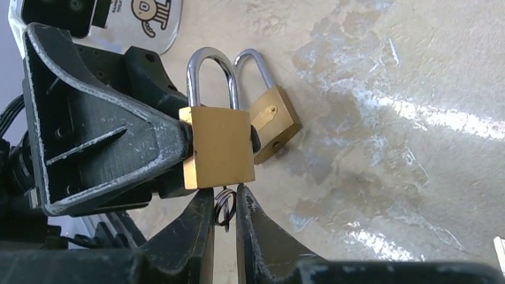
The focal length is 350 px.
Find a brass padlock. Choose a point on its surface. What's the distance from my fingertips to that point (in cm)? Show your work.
Where the fingertips would meet: pixel (225, 193), depth ≈ 14.9 cm
Brass padlock: pixel (220, 161), depth ≈ 13.8 cm
Forward = object depth − fingertip depth = 13.8 − 14.9 = -1.1 cm
Right of the fingertips ≈ -0.2 cm
Down from the fingertips ≈ -1.4 cm
Distance = √(forward² + right² + down²) = √((-1.1)² + (-0.2)² + (-1.4)²) = 1.8 cm
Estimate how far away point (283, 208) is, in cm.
28.4
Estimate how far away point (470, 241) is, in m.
0.177
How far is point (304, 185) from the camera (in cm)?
27.0
